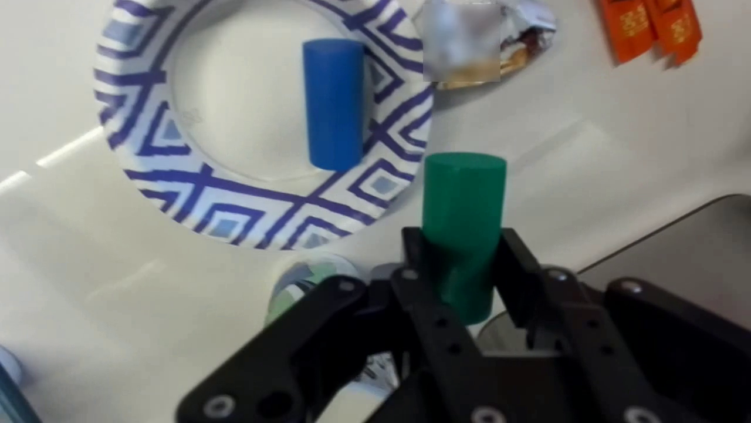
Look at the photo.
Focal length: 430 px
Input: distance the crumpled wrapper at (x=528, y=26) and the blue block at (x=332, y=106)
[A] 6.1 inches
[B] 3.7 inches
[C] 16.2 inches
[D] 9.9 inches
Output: B
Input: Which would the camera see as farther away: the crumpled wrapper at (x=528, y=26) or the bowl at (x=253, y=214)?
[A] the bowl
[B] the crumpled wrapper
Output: A
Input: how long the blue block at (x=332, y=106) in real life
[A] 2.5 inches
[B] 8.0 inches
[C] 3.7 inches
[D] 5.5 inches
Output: A
